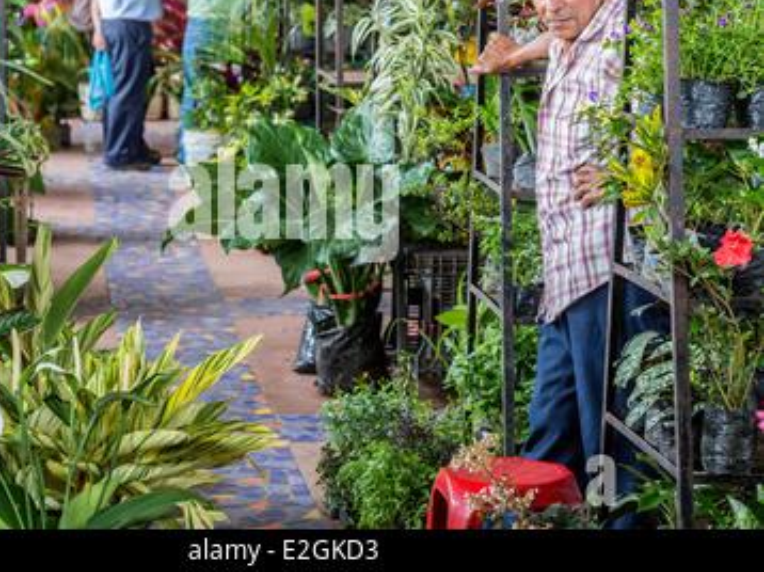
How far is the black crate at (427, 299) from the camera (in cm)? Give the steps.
Edges: (409, 247), (409, 350)
Actual span ≈ 36.6 cm
Span in the image = 350 - 247 = 103 px
Focal length ≈ 1990 px
Depth = focal length · actual span / span in the image = 1990 · 36.6 / 103 = 707.1 cm
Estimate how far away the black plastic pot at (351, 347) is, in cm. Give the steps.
Edges: (371, 298), (324, 395)
Actual span ≈ 38.5 cm
Span in the image = √((371 - 324)² + (395 - 298)²) = 108 px
Depth = focal length · actual span / span in the image = 1990 · 38.5 / 108 = 709.4 cm
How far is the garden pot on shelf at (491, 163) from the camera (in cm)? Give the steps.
Edges: (492, 142), (495, 180)
Actual span ≈ 11.0 cm
Span in the image = √((495 - 492)² + (180 - 142)²) = 38 px
Depth = focal length · actual span / span in the image = 1990 · 11.0 / 38 = 576.1 cm
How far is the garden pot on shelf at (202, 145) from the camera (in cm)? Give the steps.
Edges: (181, 142), (222, 142)
Actual span ≈ 23.1 cm
Span in the image = 222 - 181 = 41 px
Depth = focal length · actual span / span in the image = 1990 · 23.1 / 41 = 1121.2 cm
